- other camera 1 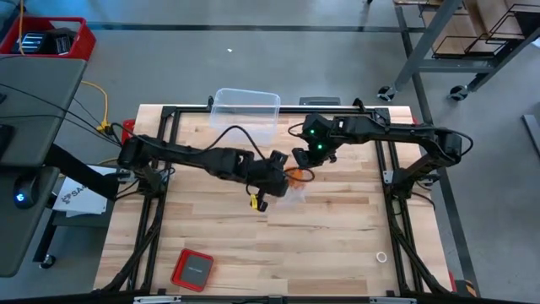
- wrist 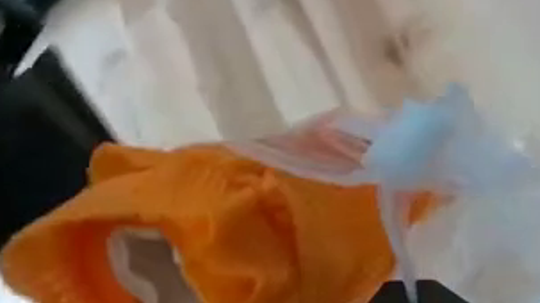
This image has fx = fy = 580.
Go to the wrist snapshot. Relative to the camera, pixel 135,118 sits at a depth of 437 millimetres.
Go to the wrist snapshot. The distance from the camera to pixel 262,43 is 394 millimetres.
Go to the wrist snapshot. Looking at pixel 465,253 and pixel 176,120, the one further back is pixel 176,120.
